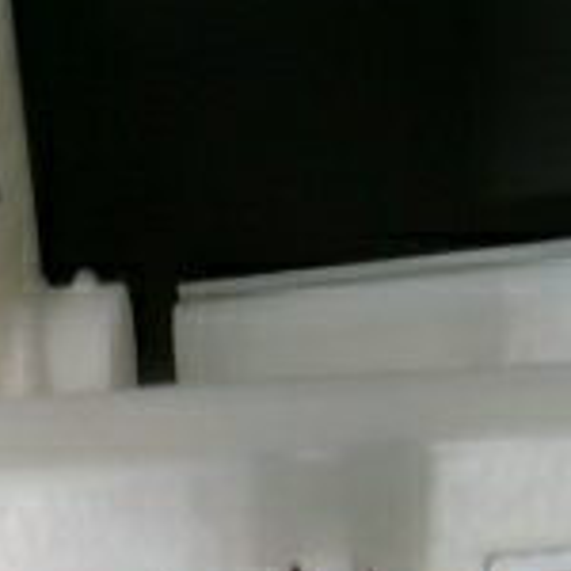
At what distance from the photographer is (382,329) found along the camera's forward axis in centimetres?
13.8

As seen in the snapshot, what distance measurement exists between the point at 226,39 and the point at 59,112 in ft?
0.127

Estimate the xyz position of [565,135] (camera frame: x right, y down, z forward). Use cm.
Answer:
(6.7, -2.0, 14.2)

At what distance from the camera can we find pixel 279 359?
0.138 m

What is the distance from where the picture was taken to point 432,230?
0.478 ft

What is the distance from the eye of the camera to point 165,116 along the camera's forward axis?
13.8cm

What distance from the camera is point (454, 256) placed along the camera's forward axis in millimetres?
143

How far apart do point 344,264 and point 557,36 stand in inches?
2.24

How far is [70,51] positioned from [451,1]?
8.5 cm

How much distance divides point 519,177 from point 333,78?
0.155ft

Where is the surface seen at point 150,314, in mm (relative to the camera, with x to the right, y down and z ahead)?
(-33, 4, 147)

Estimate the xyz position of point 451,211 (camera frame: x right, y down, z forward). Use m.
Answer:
(0.040, -0.010, 0.145)

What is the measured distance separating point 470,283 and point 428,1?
0.122 feet

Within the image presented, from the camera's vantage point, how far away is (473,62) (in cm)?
13.8

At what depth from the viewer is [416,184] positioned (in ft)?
0.471

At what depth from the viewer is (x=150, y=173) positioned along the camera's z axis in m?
0.141

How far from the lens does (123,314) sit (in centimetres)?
11.8

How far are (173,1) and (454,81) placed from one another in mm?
64
